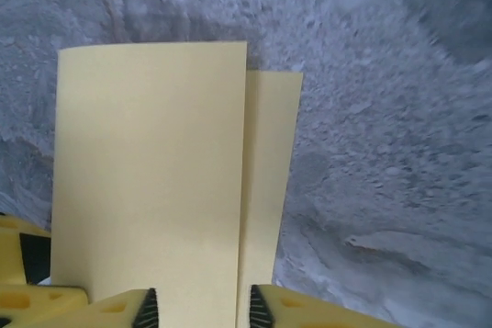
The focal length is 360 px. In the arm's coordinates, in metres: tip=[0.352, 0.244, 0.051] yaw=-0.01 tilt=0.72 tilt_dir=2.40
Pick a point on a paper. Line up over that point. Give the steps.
Paper: at (150, 113)
Going straight down, the gripper lands at: (259, 271)
Error right in the image ≈ -0.034 m
Error up in the image ≈ 0.056 m
Image right, in the arm's axes = (cos(yaw), sin(yaw)) = (cos(-0.01), sin(-0.01)) = (1.000, -0.010)
Image up, in the arm's axes = (-sin(yaw), cos(yaw)) = (0.010, 1.000)
Move = error right × image right + error up × image up = -0.034 × (1.000, -0.010) + 0.056 × (0.010, 1.000) = (-0.033, 0.056) m
New position = tip + move = (0.352, 0.244) + (-0.033, 0.056) = (0.319, 0.300) m
Length of the move = √((-0.033)² + 0.056²) = 0.065 m
Lined up to begin with (within 0.02 m)? 0.065 ≥ 0.02, so no
